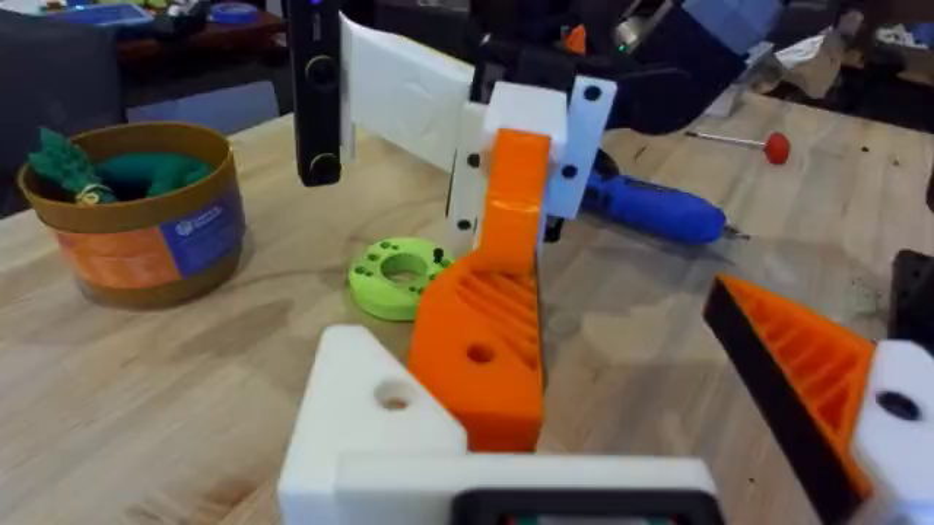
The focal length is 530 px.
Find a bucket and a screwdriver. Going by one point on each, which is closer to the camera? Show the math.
Bucket: at (132, 212), depth: about 34.7 cm
Screwdriver: at (658, 212), depth: about 49.4 cm
Comparison: 34.7 < 49.4
Answer: bucket
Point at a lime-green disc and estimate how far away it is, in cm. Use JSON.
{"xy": [394, 277], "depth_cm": 44.5}
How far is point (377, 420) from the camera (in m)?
0.126
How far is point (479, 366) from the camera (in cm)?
14.4
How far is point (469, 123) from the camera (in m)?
0.251
